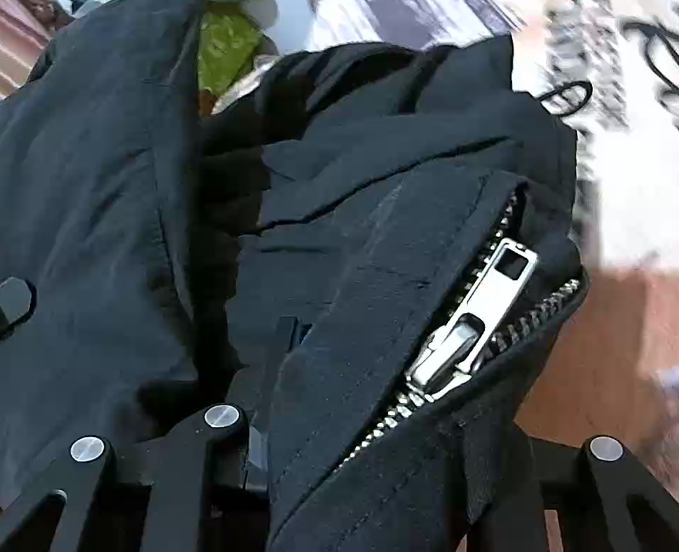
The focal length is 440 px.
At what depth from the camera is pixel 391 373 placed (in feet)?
0.229

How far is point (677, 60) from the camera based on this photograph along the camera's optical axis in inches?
10.33

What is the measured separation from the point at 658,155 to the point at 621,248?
0.080 meters

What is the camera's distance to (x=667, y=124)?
240 millimetres

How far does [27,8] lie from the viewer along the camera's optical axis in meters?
1.270

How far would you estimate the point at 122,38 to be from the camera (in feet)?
0.493

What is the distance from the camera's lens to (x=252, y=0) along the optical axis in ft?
4.636

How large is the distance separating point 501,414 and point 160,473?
0.059 metres

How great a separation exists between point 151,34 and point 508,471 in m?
0.189

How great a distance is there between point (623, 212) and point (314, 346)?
238 mm

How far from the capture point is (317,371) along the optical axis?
0.246ft

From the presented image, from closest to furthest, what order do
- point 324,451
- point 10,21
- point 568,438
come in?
point 324,451, point 568,438, point 10,21

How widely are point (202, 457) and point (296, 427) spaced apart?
0.018 meters

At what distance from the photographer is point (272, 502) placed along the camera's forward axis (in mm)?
65

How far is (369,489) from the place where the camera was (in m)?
0.061

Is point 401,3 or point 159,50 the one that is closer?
point 159,50

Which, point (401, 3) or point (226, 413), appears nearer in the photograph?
point (226, 413)

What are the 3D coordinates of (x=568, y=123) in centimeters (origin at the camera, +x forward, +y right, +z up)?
(28.8, 17.5, 11.1)

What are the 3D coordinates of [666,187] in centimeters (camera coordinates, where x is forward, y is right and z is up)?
(21.9, 20.7, 4.9)

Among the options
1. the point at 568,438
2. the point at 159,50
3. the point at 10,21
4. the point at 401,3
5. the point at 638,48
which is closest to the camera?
the point at 159,50

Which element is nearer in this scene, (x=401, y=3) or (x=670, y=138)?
(x=670, y=138)

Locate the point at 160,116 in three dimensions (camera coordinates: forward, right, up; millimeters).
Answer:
(144, -65, 57)
